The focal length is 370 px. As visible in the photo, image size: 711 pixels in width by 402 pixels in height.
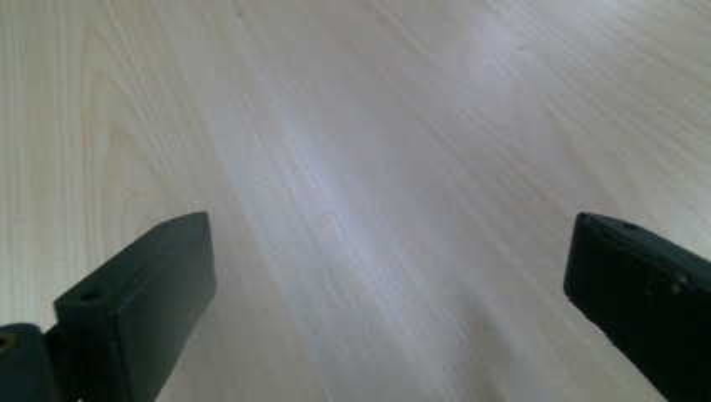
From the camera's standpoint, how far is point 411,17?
0.213 metres

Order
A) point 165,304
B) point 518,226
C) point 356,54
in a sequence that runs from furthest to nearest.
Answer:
point 356,54 > point 518,226 > point 165,304

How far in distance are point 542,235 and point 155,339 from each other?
0.134 meters

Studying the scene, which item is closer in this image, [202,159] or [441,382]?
[441,382]

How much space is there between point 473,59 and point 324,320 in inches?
6.13

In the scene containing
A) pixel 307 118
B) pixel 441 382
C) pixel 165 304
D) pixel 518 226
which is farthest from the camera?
pixel 307 118

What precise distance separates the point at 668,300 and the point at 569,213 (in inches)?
3.51

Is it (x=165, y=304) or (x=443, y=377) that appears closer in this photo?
(x=165, y=304)

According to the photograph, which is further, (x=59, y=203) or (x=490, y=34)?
(x=490, y=34)

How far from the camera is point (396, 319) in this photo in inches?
4.90

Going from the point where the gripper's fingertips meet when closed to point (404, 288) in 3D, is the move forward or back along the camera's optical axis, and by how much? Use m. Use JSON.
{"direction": "forward", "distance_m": 0.018}

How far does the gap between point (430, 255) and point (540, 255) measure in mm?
42

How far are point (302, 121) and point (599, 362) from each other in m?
0.147

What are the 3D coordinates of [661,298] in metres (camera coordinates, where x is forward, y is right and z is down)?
(0.066, 0.056, 0.018)

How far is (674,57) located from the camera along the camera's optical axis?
0.200 m

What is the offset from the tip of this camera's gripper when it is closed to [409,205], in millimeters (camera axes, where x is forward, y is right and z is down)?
(35, 13, -5)

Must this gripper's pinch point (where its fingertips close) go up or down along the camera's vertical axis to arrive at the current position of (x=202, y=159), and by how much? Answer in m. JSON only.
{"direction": "up", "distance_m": 0.024}

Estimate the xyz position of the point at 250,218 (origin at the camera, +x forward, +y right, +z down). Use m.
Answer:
(0.143, -0.041, 0.007)

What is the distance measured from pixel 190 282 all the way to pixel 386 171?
9.6cm

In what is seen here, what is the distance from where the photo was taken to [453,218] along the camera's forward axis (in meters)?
0.145

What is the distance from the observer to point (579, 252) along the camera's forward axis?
87mm

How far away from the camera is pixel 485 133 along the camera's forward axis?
0.169m

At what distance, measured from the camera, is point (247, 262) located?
13.4cm

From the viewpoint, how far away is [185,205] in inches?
5.73

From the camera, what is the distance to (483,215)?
146 mm

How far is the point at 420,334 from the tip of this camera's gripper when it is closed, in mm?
42

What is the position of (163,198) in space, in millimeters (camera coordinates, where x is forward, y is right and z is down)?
(147, -77, -1)
